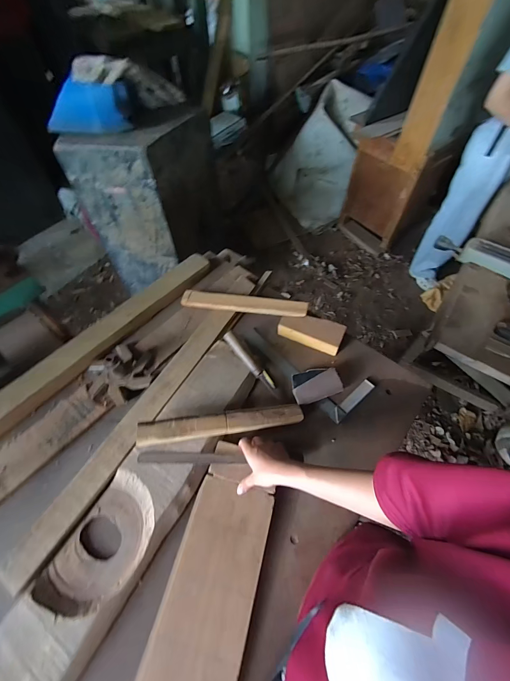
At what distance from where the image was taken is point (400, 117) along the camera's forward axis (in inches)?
57.27

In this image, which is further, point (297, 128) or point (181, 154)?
point (297, 128)

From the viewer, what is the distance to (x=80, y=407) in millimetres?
640

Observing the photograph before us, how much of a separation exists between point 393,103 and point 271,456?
5.725 feet

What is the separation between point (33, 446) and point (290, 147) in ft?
7.75

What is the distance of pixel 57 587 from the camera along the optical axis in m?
0.47

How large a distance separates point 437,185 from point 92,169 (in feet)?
5.77

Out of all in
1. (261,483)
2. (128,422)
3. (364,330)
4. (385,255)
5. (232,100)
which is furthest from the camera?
(232,100)

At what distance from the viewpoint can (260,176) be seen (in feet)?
7.81

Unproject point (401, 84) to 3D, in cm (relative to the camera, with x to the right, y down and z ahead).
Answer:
(66.9, -116.3, 136.6)

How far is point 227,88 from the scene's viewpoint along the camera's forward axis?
89.67 inches

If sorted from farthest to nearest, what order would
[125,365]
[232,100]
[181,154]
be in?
[232,100] → [181,154] → [125,365]

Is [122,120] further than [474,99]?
No

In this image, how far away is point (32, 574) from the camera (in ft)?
1.57

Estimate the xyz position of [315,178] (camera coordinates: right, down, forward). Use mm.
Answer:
(424, -1129, 2110)

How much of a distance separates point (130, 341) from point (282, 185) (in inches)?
81.43

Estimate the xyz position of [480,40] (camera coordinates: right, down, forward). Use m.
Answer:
(0.874, -1.160, 1.158)

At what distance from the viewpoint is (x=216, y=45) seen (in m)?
2.10

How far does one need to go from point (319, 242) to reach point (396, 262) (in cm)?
52.0

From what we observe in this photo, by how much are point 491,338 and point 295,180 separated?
1849mm

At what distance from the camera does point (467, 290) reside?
1064 mm

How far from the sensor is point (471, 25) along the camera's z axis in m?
1.08

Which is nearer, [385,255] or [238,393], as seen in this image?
[238,393]
